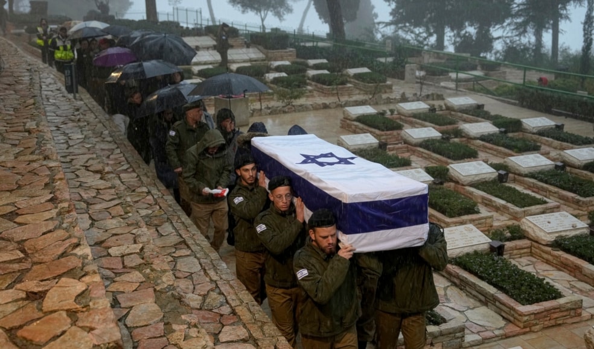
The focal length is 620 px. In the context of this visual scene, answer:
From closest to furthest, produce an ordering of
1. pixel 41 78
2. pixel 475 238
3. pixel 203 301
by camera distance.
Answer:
pixel 203 301 < pixel 475 238 < pixel 41 78

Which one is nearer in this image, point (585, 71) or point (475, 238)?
point (475, 238)

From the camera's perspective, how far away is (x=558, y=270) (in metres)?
8.17

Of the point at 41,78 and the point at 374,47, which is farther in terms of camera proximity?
the point at 374,47

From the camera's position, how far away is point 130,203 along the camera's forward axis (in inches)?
285

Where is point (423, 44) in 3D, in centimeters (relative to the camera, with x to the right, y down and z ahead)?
(855, -881, 4162)

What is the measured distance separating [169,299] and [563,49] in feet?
134

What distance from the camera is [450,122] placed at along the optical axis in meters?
15.3

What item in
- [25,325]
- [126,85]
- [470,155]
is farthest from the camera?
[470,155]

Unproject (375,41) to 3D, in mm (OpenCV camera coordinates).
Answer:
(5276, -8963, 41562)

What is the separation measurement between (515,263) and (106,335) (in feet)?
20.3

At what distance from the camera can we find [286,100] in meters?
17.5

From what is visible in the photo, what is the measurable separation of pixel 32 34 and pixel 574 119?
25933 millimetres

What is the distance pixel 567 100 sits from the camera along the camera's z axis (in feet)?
55.8

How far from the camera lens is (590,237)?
853 cm

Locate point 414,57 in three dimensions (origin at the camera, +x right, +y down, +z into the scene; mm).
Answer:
(5103, -5090, 26766)

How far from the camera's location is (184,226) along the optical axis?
712cm

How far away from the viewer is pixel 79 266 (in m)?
4.72

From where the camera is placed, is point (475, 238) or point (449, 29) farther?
point (449, 29)

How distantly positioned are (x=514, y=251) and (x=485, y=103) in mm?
10892

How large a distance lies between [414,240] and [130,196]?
14.8ft

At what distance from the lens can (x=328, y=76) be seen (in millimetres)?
20391

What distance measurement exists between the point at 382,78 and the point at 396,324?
16.1m
